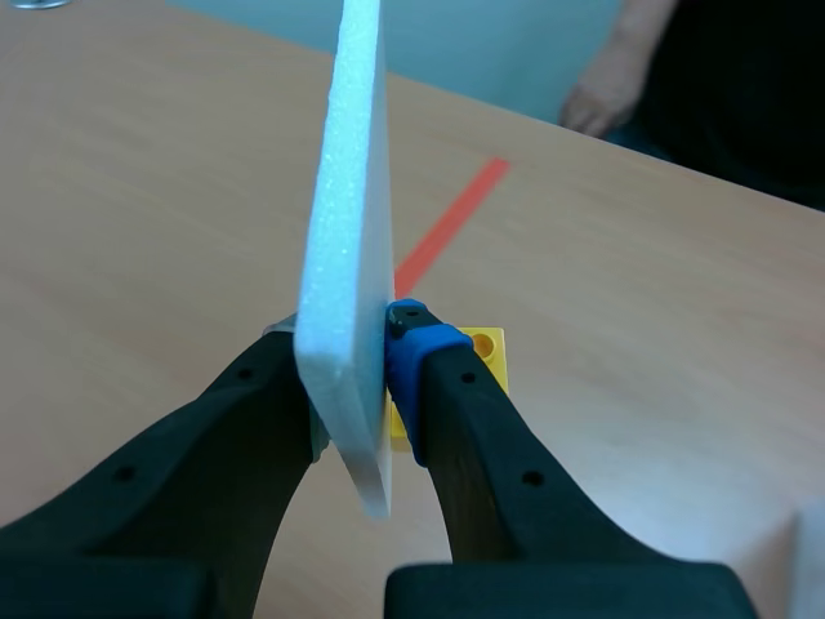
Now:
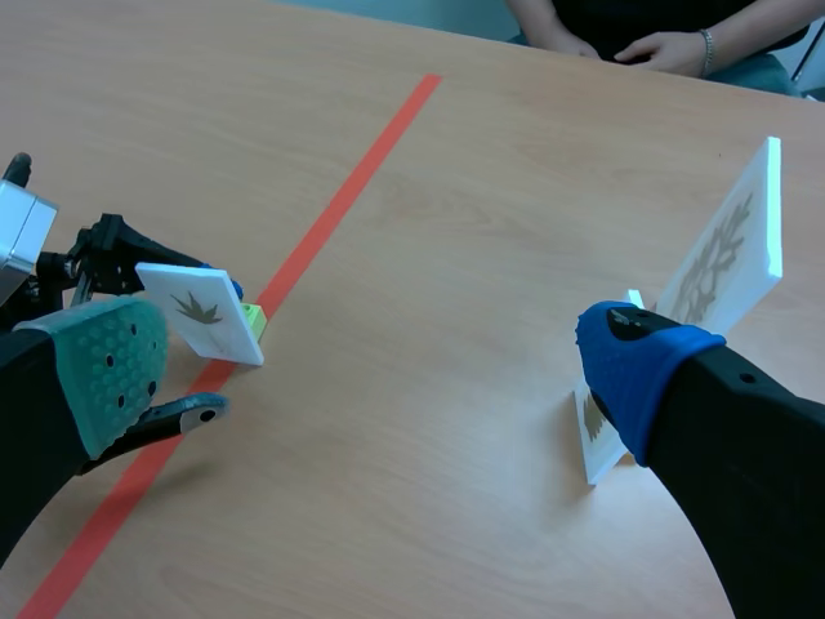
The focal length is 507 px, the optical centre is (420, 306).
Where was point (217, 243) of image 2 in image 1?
[219, 340]
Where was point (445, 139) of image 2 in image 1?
[514, 240]
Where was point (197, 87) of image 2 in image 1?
[226, 135]
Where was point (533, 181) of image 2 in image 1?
[621, 308]
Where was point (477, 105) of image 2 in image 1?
[552, 202]
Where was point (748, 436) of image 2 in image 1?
on the gripper
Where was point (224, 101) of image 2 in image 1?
[255, 156]
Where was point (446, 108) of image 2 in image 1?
[516, 202]
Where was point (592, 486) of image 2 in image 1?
out of view
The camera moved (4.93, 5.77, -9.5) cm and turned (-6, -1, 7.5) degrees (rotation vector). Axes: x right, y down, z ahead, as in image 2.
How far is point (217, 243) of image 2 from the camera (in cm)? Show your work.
Match in image 1: (219, 340)
Lens distortion: small
Without the rotation = (219, 340) rotated by (6, 1, -7.5) degrees = (233, 312)
Disparity in y = 312 - 243 = 69 px
Pixels from centre = 312 - 306 = 6 px
Depth = (focal length * move down - pixels from centre * move ahead) / disparity = (507 * 5.77 - 6 * (-9.5)) / 69 = (2925.39 - (-57)) / 69 = 2982.39 / 69 = 43.2 cm
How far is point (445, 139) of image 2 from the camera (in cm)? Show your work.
Match in image 1: (514, 240)
Lens distortion: small
Without the rotation = (514, 240) rotated by (6, 1, -7.5) degrees = (512, 172)
Disparity in x = 512 - 445 = 67 px
Pixels from centre = 512 - 420 = 92 px
Depth = (focal length * move right - pixels from centre * move ahead) / disparity = (507 * 4.93 - 92 * (-9.5)) / 67 = (2499.51 - (-874)) / 67 = 3373.51 / 67 = 50.4 cm
